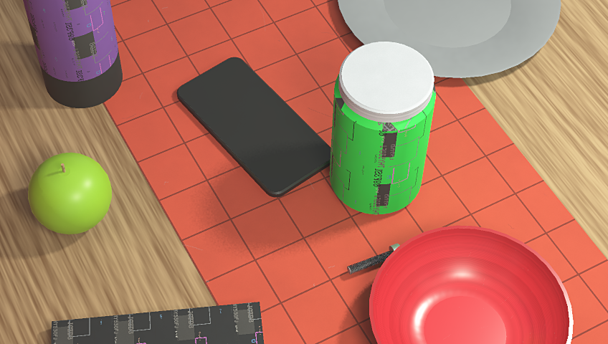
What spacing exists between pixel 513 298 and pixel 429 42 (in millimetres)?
302

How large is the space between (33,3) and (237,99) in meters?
0.216

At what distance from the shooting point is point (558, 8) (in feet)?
3.897

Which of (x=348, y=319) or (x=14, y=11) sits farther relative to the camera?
(x=14, y=11)

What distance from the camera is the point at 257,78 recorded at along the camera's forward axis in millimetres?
1137

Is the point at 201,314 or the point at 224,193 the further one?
the point at 224,193

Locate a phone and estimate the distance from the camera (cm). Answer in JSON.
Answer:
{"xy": [255, 126], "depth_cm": 110.2}

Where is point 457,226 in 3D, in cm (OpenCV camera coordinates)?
(13.2, 4.7, 100.1)

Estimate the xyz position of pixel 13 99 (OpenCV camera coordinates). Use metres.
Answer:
(-0.282, -0.071, 1.129)

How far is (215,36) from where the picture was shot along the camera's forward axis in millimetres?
1179

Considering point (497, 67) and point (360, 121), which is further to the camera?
point (497, 67)

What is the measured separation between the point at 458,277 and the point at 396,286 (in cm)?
5.9

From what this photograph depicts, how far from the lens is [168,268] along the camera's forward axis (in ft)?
3.348

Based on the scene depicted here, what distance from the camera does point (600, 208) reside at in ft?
3.491

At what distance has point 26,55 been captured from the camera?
1162 mm

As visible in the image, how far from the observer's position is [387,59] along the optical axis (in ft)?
3.173

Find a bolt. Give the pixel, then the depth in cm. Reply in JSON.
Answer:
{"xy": [371, 261], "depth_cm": 101.5}

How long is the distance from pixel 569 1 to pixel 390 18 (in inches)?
7.57

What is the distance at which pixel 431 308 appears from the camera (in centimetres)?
99.6
